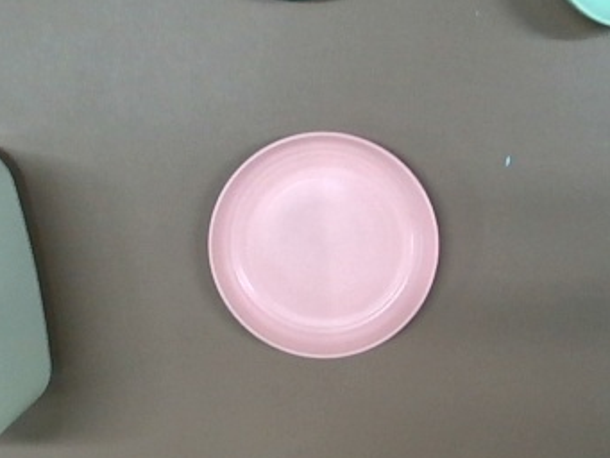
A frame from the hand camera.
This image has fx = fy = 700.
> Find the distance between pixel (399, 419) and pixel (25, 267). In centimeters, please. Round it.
37
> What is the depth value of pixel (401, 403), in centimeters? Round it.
64
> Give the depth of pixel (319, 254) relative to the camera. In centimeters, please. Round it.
62
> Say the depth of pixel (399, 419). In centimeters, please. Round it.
65
